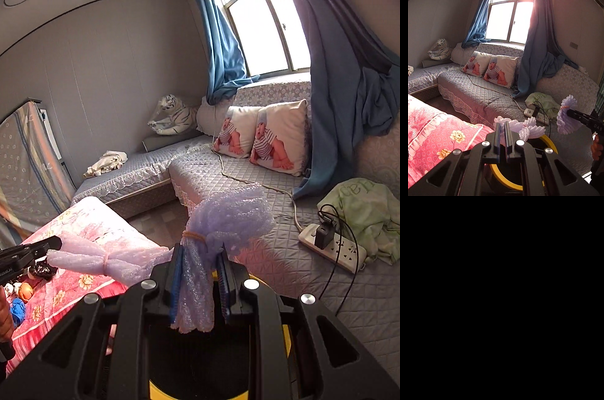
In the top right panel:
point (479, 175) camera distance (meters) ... 0.042
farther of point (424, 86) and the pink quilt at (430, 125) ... point (424, 86)
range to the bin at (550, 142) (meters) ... 0.332
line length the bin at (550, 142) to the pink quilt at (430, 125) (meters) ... 0.481
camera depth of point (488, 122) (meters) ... 0.669
